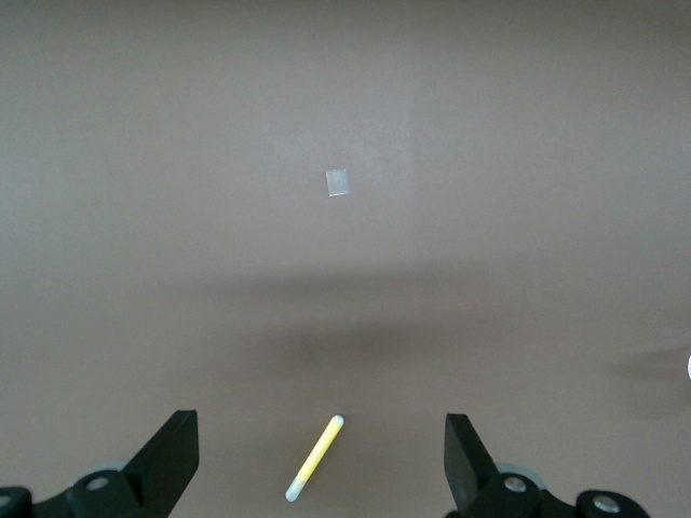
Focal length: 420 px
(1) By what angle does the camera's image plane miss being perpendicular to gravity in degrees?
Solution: About 7°.
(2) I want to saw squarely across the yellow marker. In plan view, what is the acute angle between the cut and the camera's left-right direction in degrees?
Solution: About 27°.
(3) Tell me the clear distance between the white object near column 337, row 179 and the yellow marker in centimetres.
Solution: About 27.8 cm.
